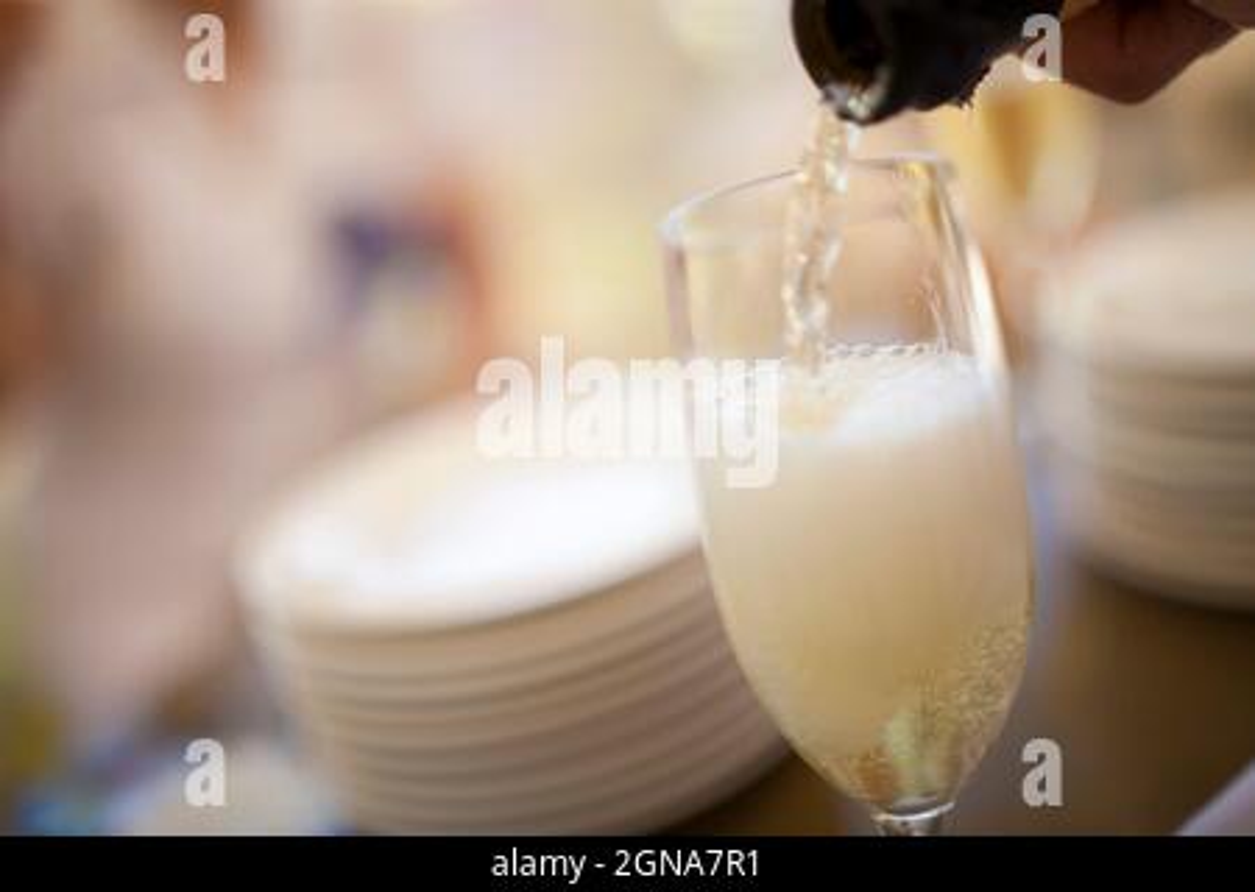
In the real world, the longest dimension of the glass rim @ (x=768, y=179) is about 5.2 cm.
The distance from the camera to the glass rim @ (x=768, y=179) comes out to 37.8 cm.
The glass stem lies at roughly 39.3 cm from the camera.
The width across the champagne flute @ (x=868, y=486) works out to 5.6 cm.
